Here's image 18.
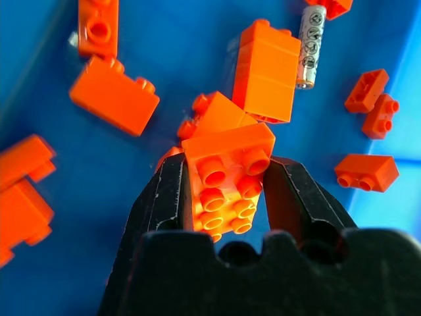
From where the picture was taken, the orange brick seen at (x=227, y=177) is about 10 cm away.
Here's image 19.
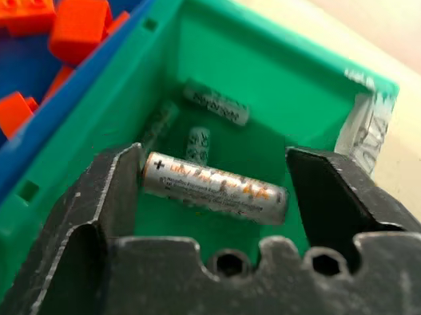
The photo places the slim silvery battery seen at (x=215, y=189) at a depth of 11 cm.
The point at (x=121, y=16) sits 19 cm from the camera.
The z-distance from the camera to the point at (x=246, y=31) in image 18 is 13 cm.
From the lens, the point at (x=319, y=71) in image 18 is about 17 cm away.
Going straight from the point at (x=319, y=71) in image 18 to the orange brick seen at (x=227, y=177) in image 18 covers 12 cm.
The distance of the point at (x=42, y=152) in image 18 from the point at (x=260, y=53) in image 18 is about 11 cm.
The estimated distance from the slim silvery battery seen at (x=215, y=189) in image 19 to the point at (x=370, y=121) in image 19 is 9 cm.
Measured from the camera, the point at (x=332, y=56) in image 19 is 15 cm away.
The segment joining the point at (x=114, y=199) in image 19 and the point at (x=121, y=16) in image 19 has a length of 15 cm.
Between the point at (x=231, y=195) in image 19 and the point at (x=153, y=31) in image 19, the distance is 8 cm.
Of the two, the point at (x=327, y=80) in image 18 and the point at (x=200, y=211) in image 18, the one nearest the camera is the point at (x=200, y=211) in image 18.
